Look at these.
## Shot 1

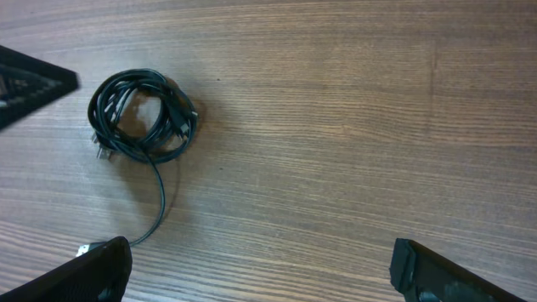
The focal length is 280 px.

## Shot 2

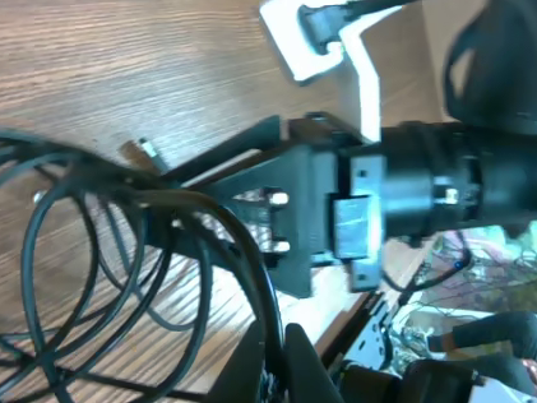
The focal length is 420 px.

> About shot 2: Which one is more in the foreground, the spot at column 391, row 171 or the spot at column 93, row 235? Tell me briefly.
Looks like the spot at column 391, row 171.
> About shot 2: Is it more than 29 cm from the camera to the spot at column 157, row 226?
no
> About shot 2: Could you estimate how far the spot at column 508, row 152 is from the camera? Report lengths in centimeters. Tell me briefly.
Roughly 18.3 cm.
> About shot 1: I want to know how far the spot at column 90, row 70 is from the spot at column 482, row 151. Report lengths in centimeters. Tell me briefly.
About 43.4 cm.
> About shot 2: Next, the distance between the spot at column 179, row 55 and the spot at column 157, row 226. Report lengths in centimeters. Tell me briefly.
It's about 21.1 cm.
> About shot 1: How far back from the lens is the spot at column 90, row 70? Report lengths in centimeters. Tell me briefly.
Depth: 34.3 cm.
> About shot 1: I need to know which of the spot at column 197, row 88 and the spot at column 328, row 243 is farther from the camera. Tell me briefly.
The spot at column 197, row 88 is the farther one.
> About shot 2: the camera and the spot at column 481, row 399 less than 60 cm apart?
yes
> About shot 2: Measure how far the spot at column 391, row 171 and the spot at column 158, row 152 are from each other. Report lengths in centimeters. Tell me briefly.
About 20.0 cm apart.
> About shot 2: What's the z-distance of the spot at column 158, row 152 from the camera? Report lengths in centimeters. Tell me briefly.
Roughly 32.3 cm from the viewpoint.
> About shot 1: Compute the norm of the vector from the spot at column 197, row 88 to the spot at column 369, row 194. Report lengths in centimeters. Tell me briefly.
It's about 21.0 cm.
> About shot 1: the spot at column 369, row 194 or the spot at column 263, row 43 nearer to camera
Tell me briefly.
The spot at column 369, row 194 is closest.
